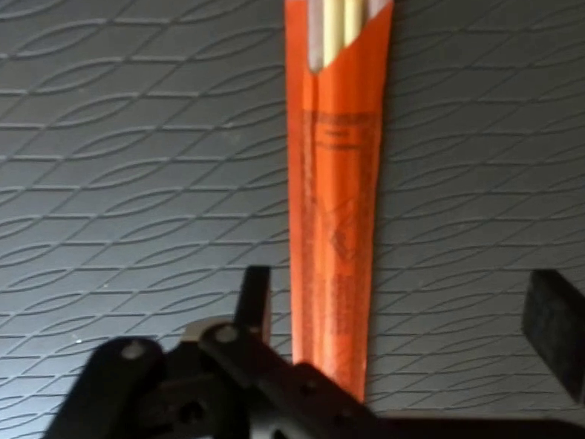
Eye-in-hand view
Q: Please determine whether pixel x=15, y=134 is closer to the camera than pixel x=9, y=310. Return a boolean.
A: True
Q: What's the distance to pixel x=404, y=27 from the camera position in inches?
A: 6 inches
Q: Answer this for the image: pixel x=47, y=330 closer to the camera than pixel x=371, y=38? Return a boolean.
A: False
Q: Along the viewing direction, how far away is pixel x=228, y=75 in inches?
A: 6 inches
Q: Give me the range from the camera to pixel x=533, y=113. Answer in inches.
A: 6 inches
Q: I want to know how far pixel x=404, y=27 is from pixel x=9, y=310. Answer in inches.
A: 7 inches
